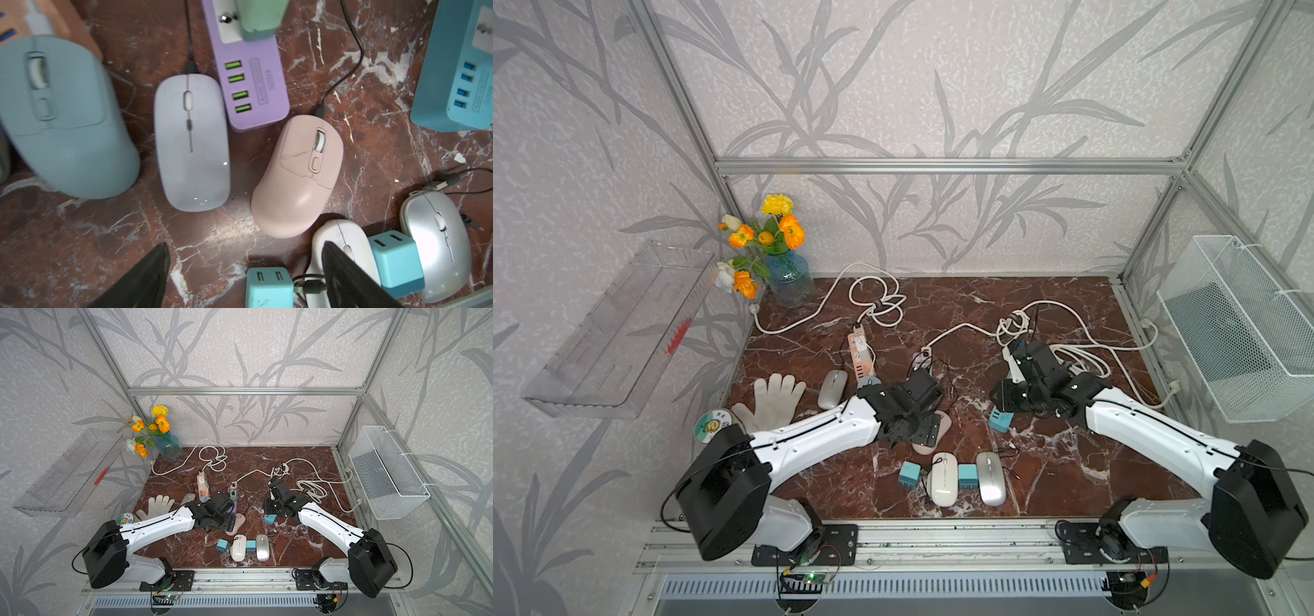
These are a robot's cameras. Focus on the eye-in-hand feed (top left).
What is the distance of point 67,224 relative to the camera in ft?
0.51

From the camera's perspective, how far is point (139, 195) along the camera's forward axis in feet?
0.52

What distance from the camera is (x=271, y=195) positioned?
0.468 ft

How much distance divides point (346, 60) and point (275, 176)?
13.2 cm

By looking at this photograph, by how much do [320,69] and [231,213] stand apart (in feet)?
0.52

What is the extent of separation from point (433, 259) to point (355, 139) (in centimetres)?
12.7

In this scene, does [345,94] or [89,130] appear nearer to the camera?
[89,130]

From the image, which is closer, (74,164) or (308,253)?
(74,164)

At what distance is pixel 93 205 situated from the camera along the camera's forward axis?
0.511 ft

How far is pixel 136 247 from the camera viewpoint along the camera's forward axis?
0.530 ft

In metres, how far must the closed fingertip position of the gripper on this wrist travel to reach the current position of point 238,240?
0.08

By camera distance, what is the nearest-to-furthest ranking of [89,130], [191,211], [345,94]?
1. [89,130]
2. [191,211]
3. [345,94]

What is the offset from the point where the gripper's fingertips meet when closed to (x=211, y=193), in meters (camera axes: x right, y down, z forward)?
(-0.029, -0.018, 0.053)

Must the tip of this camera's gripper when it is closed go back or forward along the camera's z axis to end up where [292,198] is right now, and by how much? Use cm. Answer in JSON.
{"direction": "forward", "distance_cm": 4.1}

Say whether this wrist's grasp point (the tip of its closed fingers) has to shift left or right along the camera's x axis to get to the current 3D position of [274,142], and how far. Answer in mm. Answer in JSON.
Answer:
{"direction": "right", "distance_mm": 29}

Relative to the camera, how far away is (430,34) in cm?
17.7

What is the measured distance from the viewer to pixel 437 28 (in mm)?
173

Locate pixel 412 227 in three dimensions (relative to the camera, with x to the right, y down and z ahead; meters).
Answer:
(0.164, 0.068, 0.168)

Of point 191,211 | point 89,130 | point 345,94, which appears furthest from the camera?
point 345,94

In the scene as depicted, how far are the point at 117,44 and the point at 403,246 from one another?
1.021ft

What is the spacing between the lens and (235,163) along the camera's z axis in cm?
16.7

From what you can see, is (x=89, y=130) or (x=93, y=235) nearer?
(x=89, y=130)

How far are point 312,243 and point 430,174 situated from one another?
0.15 m

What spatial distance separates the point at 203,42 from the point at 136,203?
151 millimetres

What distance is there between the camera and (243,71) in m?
0.13

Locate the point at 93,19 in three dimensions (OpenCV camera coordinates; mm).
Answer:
(-130, -107, 148)

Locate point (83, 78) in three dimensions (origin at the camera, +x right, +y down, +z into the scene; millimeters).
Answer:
(-102, -44, 109)
